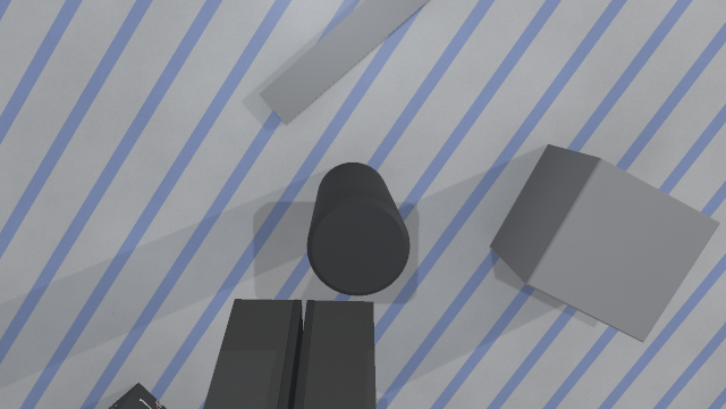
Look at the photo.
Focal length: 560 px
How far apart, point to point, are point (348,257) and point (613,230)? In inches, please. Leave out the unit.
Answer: 3.4
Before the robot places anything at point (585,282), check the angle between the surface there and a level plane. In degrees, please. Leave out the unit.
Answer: 0
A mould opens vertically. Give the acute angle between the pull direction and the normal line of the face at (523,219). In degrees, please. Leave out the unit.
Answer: 90
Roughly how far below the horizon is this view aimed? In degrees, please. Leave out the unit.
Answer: 78
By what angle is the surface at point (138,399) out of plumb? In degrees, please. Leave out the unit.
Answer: 0
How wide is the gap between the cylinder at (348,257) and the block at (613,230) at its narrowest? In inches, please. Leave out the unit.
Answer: 1.7
